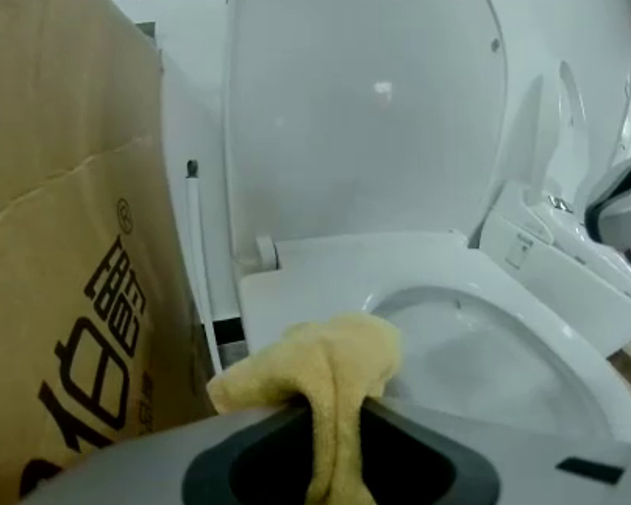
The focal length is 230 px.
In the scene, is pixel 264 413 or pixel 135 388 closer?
pixel 264 413

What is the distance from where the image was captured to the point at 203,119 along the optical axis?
36.1 centimetres

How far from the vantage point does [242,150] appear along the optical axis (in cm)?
18.7

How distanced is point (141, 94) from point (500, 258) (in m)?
0.951

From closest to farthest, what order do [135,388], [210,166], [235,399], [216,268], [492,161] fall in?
[235,399], [135,388], [492,161], [210,166], [216,268]

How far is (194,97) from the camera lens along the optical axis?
0.339 meters

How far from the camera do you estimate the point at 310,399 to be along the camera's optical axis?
0.084 m

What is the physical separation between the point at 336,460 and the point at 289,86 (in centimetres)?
24.9

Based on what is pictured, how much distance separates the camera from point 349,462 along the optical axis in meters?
0.076

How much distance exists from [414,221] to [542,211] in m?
0.598

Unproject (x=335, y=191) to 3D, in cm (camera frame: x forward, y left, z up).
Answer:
(23.8, -1.9, 6.2)

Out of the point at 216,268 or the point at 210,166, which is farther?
the point at 216,268

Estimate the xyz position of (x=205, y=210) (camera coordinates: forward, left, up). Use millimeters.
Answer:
(432, 210, 83)

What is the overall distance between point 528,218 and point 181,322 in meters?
0.911

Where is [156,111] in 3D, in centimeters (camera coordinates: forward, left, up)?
(29.3, 23.3, 21.1)

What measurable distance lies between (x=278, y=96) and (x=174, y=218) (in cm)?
31.4

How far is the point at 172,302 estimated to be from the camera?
302mm

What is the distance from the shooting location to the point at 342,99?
198 millimetres

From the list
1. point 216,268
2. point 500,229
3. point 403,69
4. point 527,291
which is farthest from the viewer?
point 500,229

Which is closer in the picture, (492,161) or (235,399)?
(235,399)

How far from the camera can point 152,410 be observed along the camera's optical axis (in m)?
0.153

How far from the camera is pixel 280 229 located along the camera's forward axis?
235mm
